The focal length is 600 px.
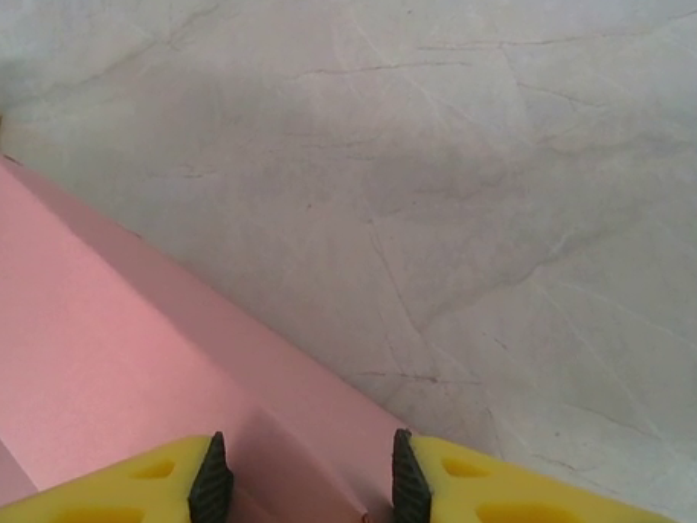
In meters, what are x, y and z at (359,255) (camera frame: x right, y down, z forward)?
(0.003, -0.002, 0.209)

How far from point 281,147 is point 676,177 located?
0.133 metres

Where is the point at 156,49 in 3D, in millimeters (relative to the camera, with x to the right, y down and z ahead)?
(-89, -98, 268)

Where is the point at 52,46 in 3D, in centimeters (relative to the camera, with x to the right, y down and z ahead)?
(-15.3, -11.1, 29.5)

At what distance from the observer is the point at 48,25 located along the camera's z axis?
30.0cm

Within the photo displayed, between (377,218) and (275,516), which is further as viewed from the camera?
(377,218)

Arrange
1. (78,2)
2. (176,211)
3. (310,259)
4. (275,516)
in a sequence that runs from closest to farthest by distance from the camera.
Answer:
1. (275,516)
2. (310,259)
3. (176,211)
4. (78,2)

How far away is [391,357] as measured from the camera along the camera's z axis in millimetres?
197

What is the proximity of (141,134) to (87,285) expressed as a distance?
0.528 feet

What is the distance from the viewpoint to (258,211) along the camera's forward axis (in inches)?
8.97

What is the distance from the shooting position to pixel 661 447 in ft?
0.549

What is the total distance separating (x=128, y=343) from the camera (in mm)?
108

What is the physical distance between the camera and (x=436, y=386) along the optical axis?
0.624 feet

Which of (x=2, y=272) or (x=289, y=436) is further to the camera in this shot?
(x=2, y=272)

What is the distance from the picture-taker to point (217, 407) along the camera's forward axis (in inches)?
3.86

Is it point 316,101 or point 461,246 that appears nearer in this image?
point 461,246

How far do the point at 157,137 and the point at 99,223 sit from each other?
118 millimetres

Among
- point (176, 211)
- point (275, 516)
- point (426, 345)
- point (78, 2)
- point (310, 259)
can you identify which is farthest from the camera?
point (78, 2)

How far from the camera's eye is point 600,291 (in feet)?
0.595

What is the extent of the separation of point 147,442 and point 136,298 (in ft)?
0.088

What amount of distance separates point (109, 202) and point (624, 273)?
0.661ft

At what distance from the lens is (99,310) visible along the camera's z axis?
0.368 ft

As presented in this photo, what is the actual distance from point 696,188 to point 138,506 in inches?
6.85
